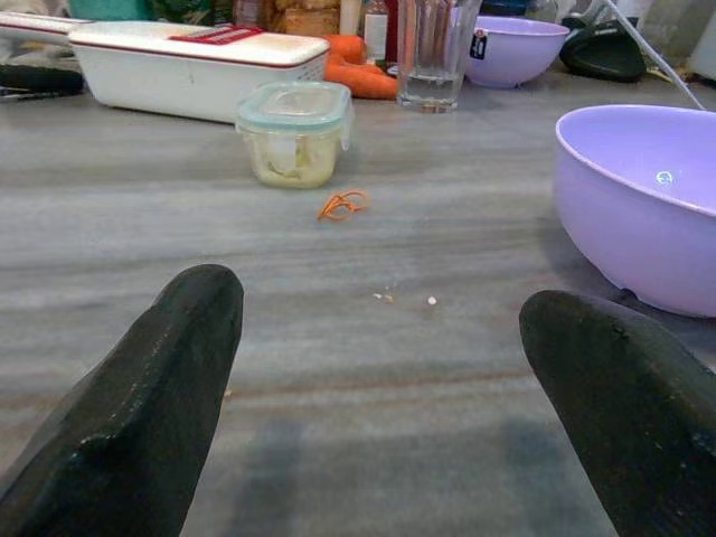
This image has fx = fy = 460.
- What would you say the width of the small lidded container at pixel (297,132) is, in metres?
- 0.066 m
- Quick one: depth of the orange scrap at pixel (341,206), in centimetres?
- 27.5 cm
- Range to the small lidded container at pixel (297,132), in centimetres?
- 26.1 cm
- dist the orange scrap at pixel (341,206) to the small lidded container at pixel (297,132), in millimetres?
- 50 mm
